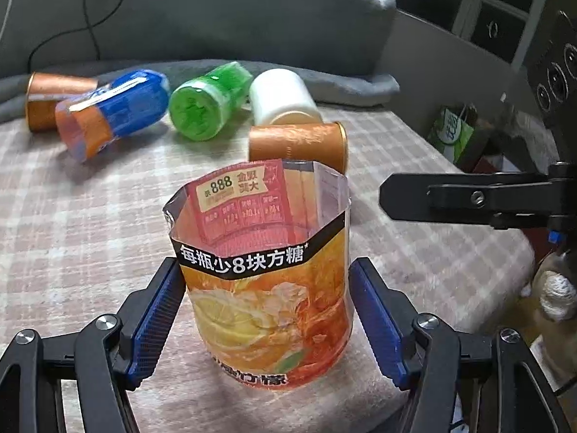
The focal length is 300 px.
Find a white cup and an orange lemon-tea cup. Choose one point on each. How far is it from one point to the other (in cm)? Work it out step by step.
White cup: pixel (283, 99), depth ≈ 29.6 cm
Orange lemon-tea cup: pixel (269, 275), depth ≈ 9.3 cm
Gap in the image plane ≈ 11.6 cm
Depth gap = 29.6 - 9.3 = 20.3 cm
Straight-line distance = √(gap in the image plane² + depth gap²) = √(11.6² + 20.3²) = 23.4 cm
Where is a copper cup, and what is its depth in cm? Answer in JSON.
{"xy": [298, 143], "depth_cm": 25.3}
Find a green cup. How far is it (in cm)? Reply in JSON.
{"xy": [208, 101], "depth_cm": 29.0}
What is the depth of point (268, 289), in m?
0.09
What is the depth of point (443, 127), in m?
0.68
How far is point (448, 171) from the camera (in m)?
0.38
